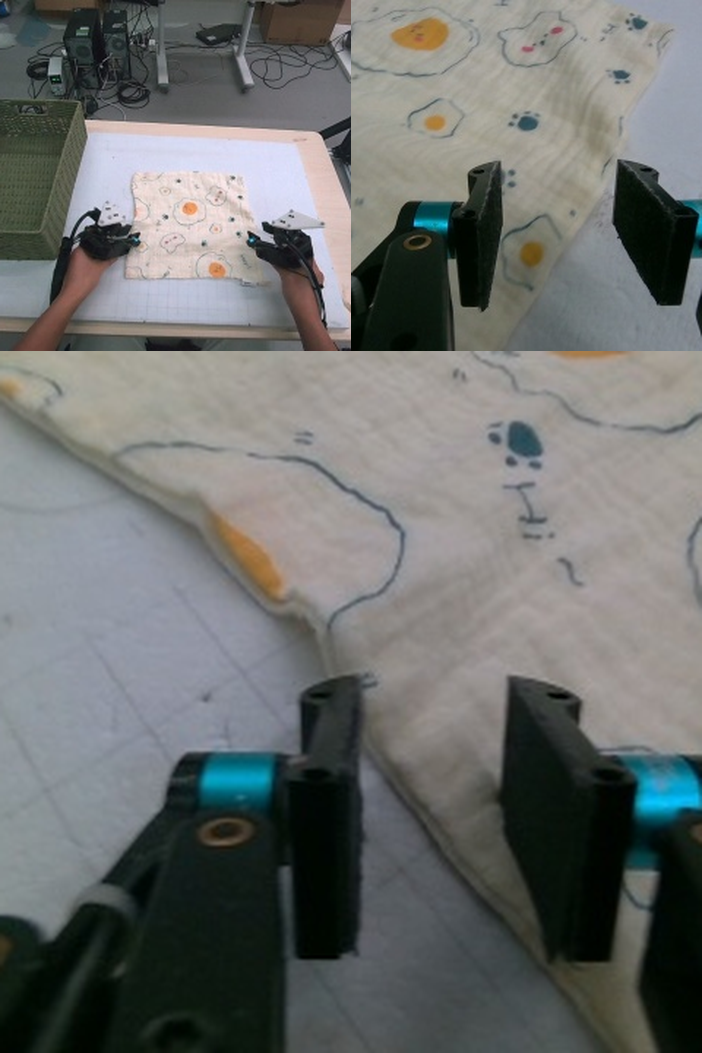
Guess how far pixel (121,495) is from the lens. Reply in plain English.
Measured from the camera, pixel (121,495) is 14.9 centimetres away.
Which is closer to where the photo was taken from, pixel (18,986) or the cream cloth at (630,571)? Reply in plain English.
Between pixel (18,986) and the cream cloth at (630,571), the one more in the foreground is pixel (18,986).
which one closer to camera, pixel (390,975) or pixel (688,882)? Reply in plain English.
For pixel (390,975) versus pixel (688,882), closer to the camera is pixel (688,882).
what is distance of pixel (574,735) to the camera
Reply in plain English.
Looking through the camera, pixel (574,735) is about 7.9 centimetres away.
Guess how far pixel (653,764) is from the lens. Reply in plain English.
The z-distance from the camera to pixel (653,764) is 7.9 centimetres.
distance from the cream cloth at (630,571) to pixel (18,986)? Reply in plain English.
The straight-line distance between the cream cloth at (630,571) and pixel (18,986) is 13.4 centimetres.
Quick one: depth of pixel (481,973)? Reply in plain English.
The distance from the camera to pixel (481,973) comes out to 9.8 centimetres.
